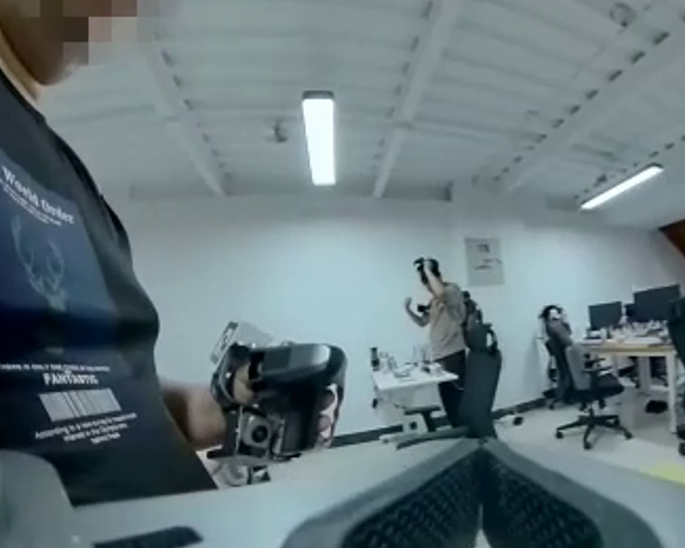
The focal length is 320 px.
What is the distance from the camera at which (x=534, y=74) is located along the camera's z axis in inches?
73.57

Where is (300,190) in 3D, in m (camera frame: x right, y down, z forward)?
(-0.505, -0.944, 3.819)

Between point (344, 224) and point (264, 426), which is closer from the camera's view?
point (264, 426)

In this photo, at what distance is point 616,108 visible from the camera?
1701mm

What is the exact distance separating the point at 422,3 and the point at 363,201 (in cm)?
237.8

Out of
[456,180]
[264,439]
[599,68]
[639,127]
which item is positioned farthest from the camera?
[456,180]

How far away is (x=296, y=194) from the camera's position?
149.95 inches

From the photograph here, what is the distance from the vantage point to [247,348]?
13.05 inches

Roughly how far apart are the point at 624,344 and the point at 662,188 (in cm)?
256.1

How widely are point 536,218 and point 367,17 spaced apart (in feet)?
10.81

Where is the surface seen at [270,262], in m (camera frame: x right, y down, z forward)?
(-0.776, -0.125, 3.663)

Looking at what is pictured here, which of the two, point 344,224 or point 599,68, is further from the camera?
point 344,224

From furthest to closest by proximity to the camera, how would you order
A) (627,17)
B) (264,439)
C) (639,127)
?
(639,127) → (627,17) → (264,439)

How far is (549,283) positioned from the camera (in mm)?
3512

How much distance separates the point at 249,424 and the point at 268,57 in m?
2.42

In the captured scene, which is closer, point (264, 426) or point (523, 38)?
point (264, 426)

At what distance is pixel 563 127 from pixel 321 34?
2195 millimetres

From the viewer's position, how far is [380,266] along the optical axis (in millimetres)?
3627

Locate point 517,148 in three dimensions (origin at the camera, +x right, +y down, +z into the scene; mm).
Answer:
(1740, -1384, 2889)

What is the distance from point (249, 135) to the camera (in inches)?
118.44

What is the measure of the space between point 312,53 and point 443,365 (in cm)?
267.7

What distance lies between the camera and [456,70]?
201.7cm

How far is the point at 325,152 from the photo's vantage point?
2.47 metres
